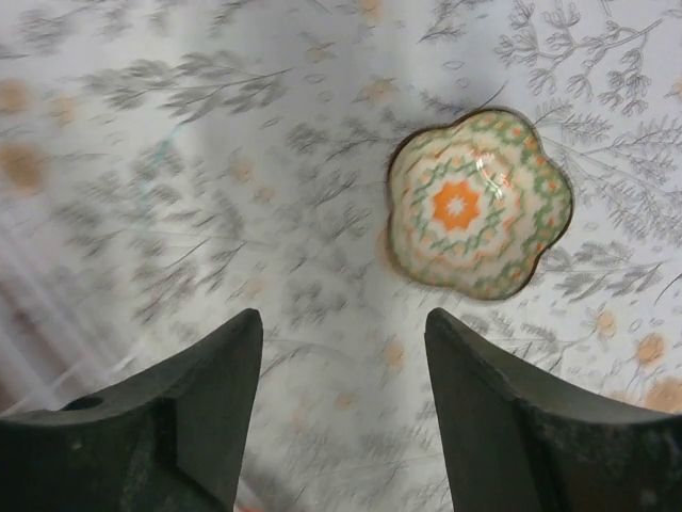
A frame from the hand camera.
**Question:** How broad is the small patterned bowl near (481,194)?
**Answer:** Maybe 11 centimeters.

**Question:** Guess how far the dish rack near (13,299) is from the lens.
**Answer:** About 26 centimeters.

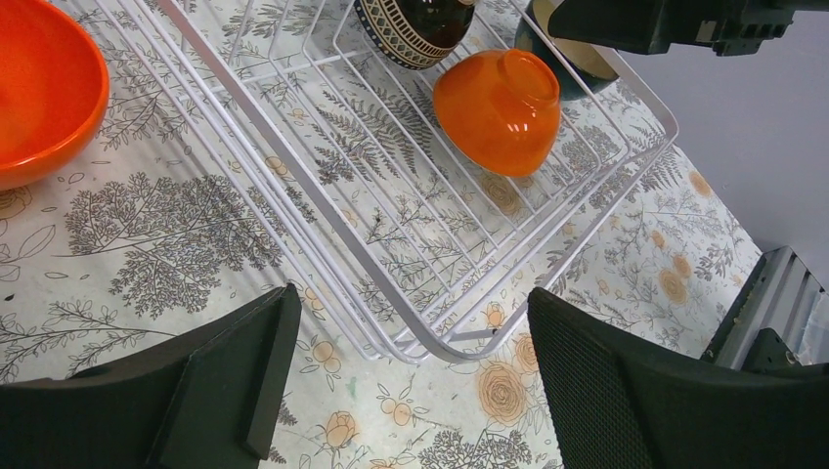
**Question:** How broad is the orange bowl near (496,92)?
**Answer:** Maybe 10 centimeters.

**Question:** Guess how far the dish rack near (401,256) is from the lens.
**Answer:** About 30 centimeters.

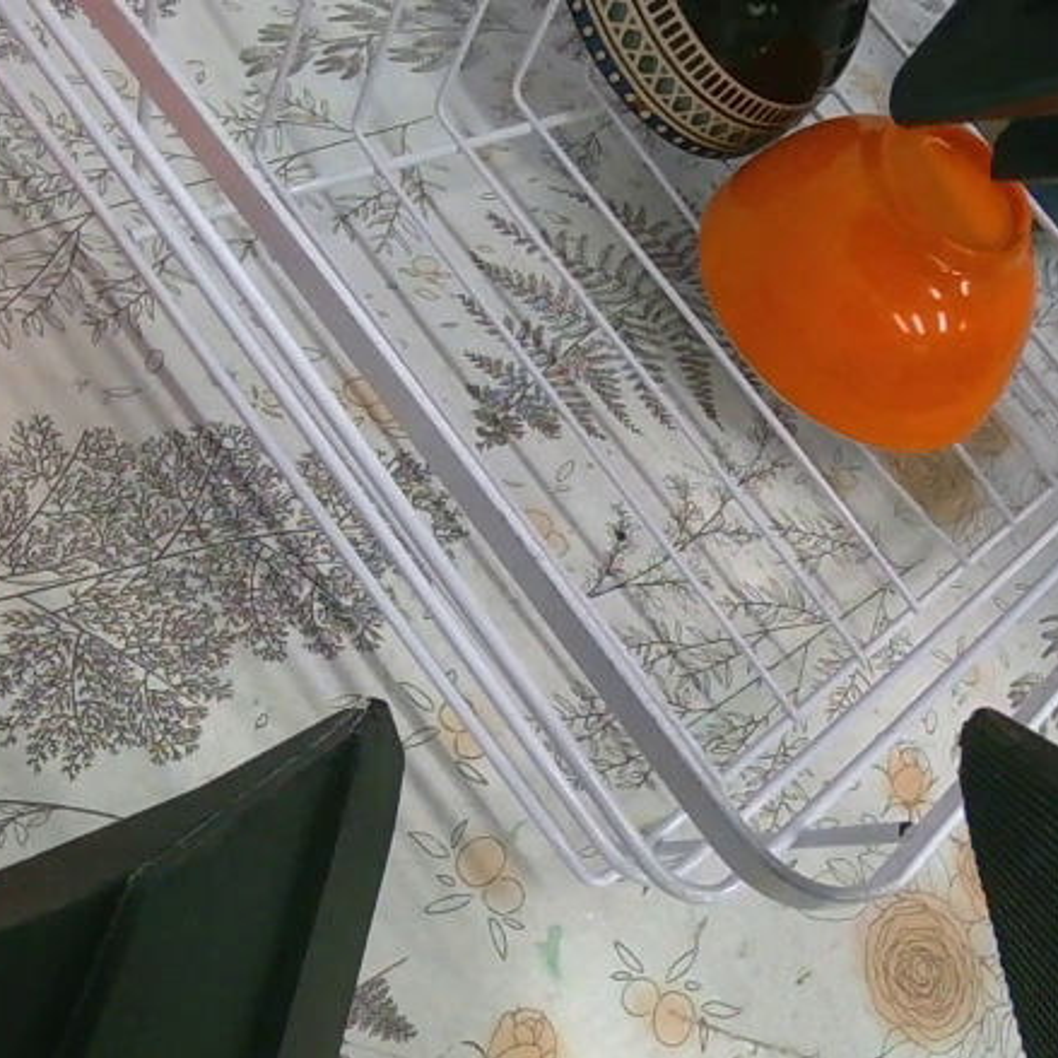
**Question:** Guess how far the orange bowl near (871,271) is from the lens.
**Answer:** About 30 centimeters.

